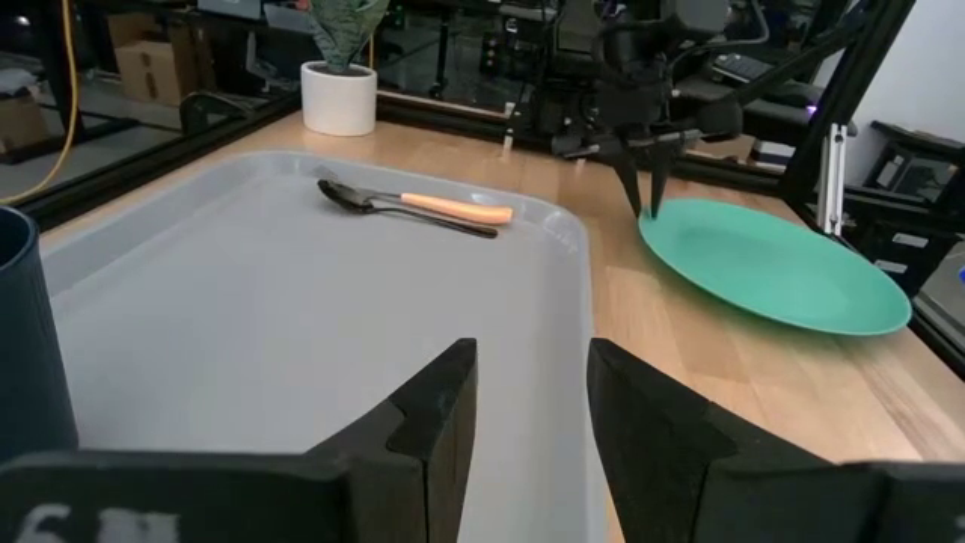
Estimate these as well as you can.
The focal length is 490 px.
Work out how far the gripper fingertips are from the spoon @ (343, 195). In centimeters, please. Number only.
39.4

